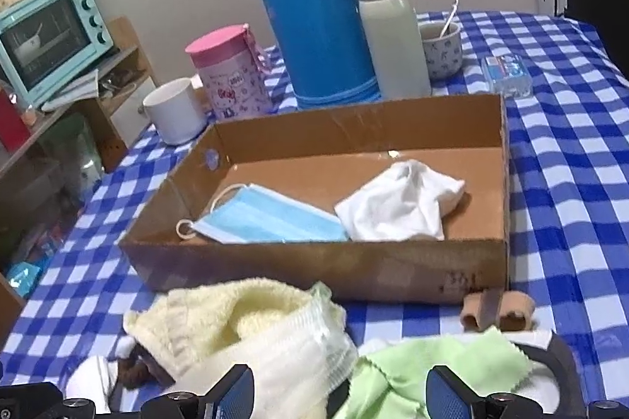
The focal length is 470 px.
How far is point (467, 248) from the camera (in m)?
0.30
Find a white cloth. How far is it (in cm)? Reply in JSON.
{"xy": [405, 203], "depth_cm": 37.7}
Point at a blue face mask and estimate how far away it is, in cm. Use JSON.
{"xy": [258, 214], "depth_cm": 48.3}
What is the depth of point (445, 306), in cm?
34.5
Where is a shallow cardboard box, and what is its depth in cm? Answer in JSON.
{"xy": [315, 157], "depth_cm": 53.6}
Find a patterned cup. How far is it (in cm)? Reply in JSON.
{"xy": [444, 51], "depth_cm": 57.4}
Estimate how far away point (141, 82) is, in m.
1.33
